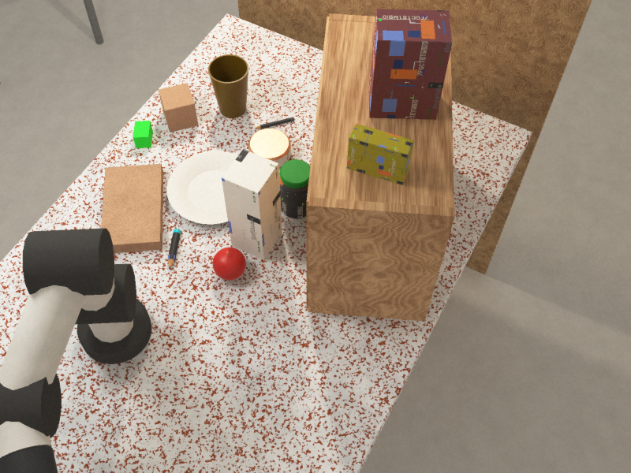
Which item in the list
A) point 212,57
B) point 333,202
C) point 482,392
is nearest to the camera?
point 333,202

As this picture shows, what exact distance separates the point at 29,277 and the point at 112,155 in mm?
571

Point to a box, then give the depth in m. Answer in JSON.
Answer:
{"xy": [178, 107], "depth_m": 1.518}

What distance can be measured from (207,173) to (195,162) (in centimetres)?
3.4

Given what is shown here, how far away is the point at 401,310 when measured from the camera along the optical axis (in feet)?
4.288

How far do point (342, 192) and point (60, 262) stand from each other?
39.8 centimetres

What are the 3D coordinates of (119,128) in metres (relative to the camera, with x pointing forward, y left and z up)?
(2.461, 0.637, 0.352)

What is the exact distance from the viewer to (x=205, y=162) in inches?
59.50

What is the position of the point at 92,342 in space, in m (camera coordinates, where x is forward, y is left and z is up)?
(1.266, 0.373, -0.177)

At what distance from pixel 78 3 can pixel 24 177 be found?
812mm

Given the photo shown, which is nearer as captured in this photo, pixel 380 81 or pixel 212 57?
pixel 380 81

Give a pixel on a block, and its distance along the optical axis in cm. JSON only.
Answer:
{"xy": [143, 134], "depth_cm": 152.0}

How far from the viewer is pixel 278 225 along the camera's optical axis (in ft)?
4.584

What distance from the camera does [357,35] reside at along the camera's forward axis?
4.157ft

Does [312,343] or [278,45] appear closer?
[312,343]

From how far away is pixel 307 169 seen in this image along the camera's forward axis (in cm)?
137.7

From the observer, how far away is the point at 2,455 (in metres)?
0.993

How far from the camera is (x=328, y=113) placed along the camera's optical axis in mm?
1171

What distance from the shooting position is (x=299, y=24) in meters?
1.773
